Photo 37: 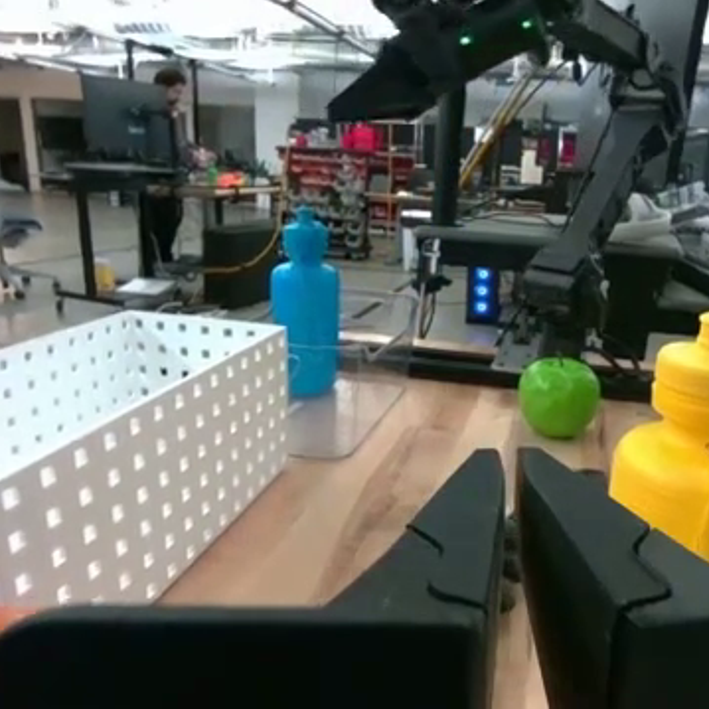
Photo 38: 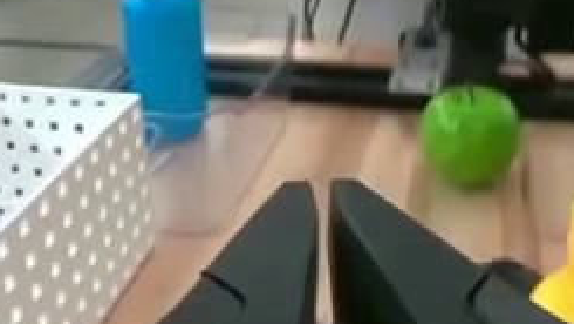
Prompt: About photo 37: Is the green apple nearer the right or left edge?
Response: right

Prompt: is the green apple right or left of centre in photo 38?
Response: right

